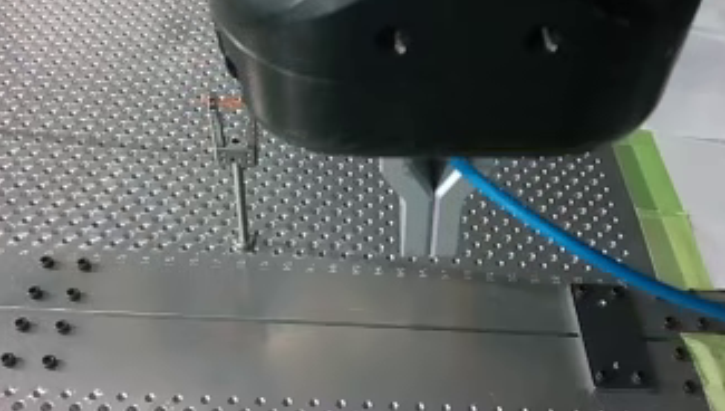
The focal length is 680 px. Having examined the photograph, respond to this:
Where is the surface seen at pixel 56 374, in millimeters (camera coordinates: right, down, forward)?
(-227, 125, 512)

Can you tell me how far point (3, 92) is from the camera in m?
0.710

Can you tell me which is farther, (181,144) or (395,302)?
(181,144)

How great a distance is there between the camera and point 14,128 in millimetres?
677

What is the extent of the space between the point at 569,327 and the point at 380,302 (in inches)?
6.38

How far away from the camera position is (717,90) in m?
0.816

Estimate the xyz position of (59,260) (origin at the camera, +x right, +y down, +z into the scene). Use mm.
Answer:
(-255, 46, 578)

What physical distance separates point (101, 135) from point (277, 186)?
0.612 ft

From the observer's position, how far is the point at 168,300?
560 mm

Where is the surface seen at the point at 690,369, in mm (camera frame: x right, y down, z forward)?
(269, 134, 554)

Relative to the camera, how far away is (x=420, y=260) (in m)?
0.607

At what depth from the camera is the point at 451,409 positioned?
1.691 feet

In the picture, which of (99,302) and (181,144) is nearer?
(99,302)

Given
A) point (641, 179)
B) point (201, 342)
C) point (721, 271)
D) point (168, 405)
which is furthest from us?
point (641, 179)

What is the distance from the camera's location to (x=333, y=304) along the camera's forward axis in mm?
570

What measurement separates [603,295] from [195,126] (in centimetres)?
42.9

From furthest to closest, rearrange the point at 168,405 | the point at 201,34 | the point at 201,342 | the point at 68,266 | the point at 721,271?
the point at 201,34, the point at 721,271, the point at 68,266, the point at 201,342, the point at 168,405

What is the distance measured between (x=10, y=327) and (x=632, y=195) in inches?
22.64

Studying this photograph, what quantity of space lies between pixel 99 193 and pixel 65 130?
0.096 meters

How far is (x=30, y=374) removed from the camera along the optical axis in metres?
0.510

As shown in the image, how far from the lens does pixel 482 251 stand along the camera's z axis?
2.035 ft

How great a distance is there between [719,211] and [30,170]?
672 millimetres
